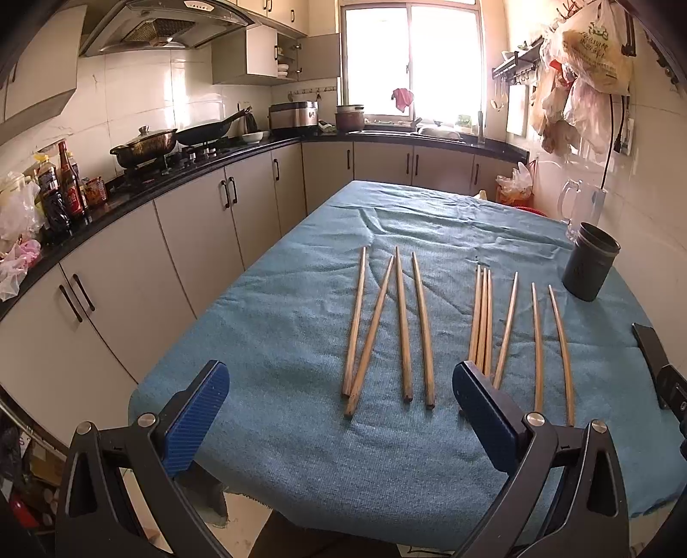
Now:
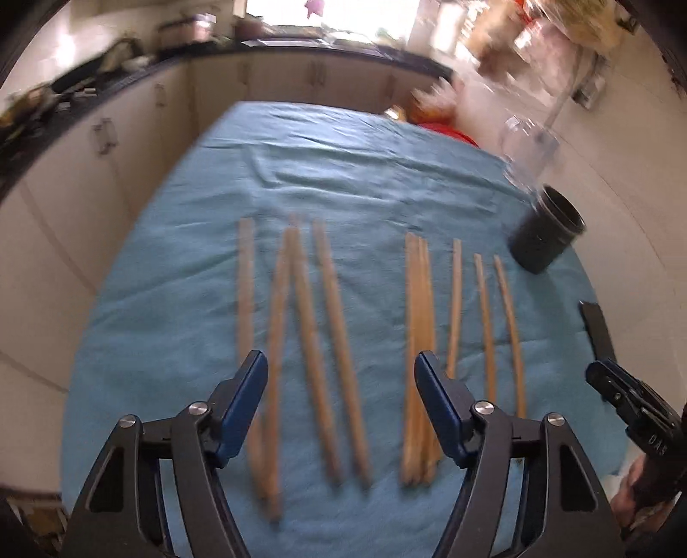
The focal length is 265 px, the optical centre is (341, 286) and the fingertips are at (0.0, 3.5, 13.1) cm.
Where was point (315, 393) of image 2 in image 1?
[400, 342]
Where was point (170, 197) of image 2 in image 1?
[305, 231]
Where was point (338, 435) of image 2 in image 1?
[413, 370]
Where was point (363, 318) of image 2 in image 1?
[441, 307]
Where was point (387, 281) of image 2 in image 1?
[460, 291]
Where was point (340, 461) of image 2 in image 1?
[412, 387]
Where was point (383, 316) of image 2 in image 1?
[455, 308]
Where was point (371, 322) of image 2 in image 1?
[446, 310]
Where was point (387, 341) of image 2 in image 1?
[457, 321]
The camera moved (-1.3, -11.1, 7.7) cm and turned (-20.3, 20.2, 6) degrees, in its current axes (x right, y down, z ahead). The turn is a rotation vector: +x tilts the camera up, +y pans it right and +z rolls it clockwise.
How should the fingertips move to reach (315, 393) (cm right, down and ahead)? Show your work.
In image 1: (400, 342)
Lens distortion: small
Without the rotation = (400, 342) rotated by (20.3, -20.2, -6) degrees = (305, 245)
Shift in y = 245 - 393 = -148 px
Pixels from centre = 245 - 286 = -41 px
Depth = (focal length * move down - pixels from centre * move ahead) / shift = (265 * (-11.1) - (-41) * 7.7) / (-148) = (-2941.5 - (-315.7)) / (-148) = -2625.8 / (-148) = 17.7 cm
Right of the camera ≈ -1.9 cm
Down from the camera ≈ 7.7 cm
Offset = (right, down, depth) - fingertips = (-1.9, 7.7, 17.7) - (0.0, 3.5, 13.1) = (-1.9, 4.2, 4.6) cm
Between the fingers? no
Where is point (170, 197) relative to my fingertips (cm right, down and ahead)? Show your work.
In image 1: (305, 231)
Lens distortion: too large to triangulate
Depth ≈ 24.6 cm
Right of the camera ≈ -19.7 cm
Down from the camera ≈ -10.2 cm
Offset = (right, down, depth) - fingertips = (-19.7, -10.2, 24.6) - (0.0, 3.5, 13.1) = (-19.7, -13.7, 11.5) cm
Between the fingers? no
